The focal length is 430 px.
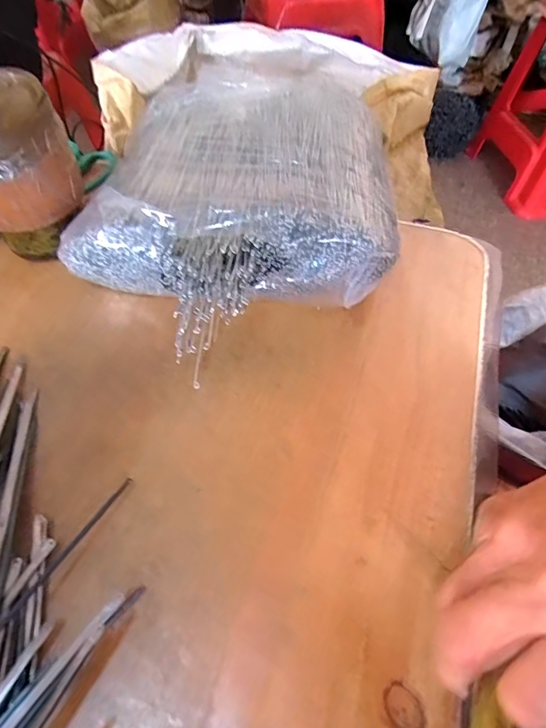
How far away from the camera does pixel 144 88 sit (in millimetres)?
444

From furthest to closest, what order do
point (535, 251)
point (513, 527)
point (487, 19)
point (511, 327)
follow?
point (487, 19), point (535, 251), point (511, 327), point (513, 527)

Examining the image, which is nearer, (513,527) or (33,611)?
(513,527)

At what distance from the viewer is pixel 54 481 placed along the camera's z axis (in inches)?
10.13

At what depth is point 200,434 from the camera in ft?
0.887

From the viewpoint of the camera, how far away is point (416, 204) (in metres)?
0.416

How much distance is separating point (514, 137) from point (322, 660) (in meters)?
1.614

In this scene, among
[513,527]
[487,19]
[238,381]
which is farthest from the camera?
[487,19]

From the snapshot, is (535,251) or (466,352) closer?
(466,352)

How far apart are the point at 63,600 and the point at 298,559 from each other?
123 millimetres

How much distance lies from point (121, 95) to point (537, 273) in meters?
1.205

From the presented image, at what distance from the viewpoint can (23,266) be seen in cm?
34.5

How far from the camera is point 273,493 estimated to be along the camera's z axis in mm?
250

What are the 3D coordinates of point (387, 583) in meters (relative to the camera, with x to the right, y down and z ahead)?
(0.061, 0.116, 0.227)

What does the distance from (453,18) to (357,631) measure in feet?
5.986

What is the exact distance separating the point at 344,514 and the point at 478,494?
80mm

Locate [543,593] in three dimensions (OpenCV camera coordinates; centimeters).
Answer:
(8.9, 7.6, 14.2)

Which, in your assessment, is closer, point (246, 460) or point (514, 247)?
point (246, 460)

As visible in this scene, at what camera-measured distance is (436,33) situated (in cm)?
147.1

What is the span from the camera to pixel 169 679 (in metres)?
0.204

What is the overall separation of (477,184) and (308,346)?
4.767ft

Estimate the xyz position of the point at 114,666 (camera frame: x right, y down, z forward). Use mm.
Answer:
(-76, 145, 206)

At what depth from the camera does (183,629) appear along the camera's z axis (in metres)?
0.216
